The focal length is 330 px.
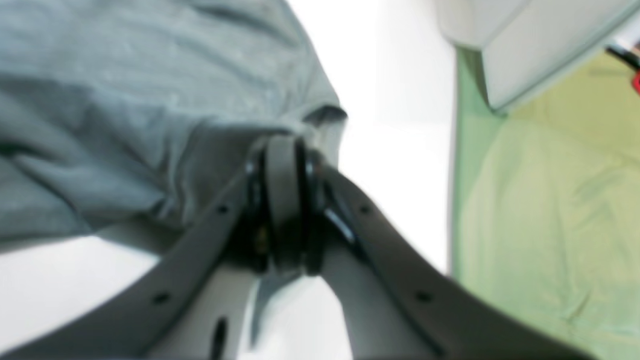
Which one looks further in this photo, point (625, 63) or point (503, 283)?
point (625, 63)

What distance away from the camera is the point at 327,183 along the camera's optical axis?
0.313ft

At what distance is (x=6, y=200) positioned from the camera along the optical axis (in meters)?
0.202

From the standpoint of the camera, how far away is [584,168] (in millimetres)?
452

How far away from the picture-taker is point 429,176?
36.6 cm

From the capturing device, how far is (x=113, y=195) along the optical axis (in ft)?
0.719

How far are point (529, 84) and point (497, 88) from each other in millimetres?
43

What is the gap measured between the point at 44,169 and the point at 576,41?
1.533ft

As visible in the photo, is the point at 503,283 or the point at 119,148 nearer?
the point at 119,148

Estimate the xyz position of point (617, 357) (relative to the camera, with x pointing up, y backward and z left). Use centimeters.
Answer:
(-18.1, -35.0, -30.1)

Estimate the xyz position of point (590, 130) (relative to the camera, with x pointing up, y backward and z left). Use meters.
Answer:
(0.070, -0.497, -0.384)

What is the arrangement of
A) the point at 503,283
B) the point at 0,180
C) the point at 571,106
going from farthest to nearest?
the point at 571,106
the point at 503,283
the point at 0,180

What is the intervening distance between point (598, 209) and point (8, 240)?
1.952 ft

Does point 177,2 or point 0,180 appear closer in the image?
point 0,180

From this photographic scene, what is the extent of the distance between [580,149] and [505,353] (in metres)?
0.532

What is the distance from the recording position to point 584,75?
554mm

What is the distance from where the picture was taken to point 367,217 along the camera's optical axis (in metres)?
0.082

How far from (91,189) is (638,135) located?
0.725 metres

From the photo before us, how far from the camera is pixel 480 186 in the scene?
37.6 centimetres

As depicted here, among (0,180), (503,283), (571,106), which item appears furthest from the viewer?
(571,106)

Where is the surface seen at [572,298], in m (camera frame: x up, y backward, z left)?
(-0.122, -0.354, -0.258)

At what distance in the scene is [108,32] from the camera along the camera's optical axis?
29.4cm

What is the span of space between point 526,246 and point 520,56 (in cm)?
21.6
